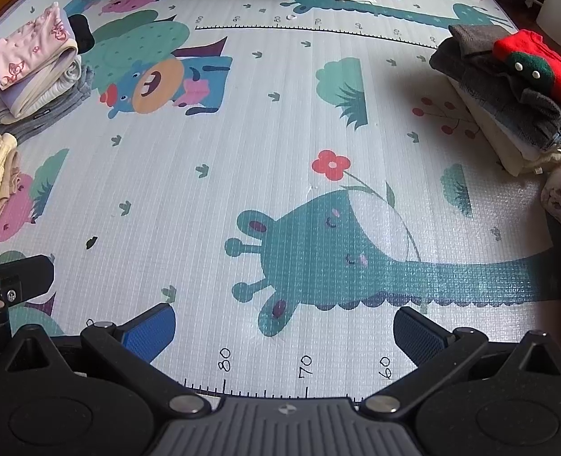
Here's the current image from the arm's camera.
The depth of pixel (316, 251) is 45cm.
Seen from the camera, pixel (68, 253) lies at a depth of 44cm.
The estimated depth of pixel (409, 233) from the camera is 46cm.
